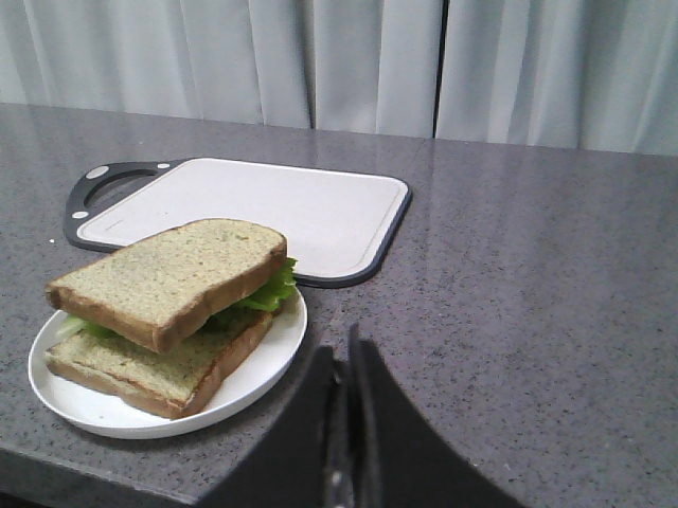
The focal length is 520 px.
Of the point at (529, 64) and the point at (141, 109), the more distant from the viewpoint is the point at (141, 109).
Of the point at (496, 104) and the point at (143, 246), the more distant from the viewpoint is the point at (496, 104).
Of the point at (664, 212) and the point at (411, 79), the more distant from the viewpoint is the point at (411, 79).
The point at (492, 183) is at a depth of 635 mm.
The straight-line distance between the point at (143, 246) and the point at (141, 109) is 621 mm.
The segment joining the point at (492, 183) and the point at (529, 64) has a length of 205 mm.
